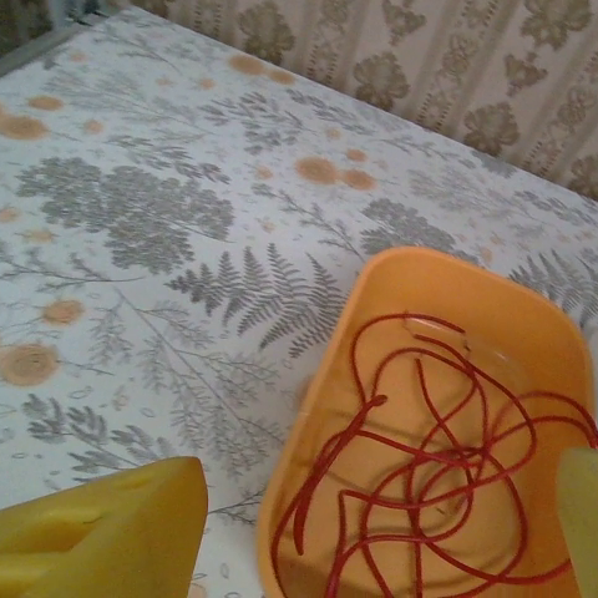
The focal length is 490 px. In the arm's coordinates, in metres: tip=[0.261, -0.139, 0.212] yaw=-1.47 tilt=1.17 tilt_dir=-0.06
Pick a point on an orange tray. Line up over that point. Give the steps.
Orange tray: pixel (523, 341)
Spot straight below the gripper: (268, 589)
Offset right in the image: about 0.172 m
Offset up in the image: about 0.171 m
Image right, in the arm's axes = (cos(yaw), sin(yaw)) = (cos(-1.47), sin(-1.47)) = (0.101, -0.995)
Image up, in the arm's axes = (-sin(yaw), cos(yaw)) = (0.995, 0.101)
Move = offset right * image right + offset up * image up = 0.172 * (0.101, -0.995) + 0.171 * (0.995, 0.101) = (0.188, -0.154) m
Goal = tip + move = (0.261, -0.139) + (0.188, -0.154) = (0.449, -0.293) m
Distance to move = sqrt(0.188^2 + (-0.154)^2) = 0.243 m
Lined up before the move (within 0.02 m)? 0.243 >= 0.02, so no
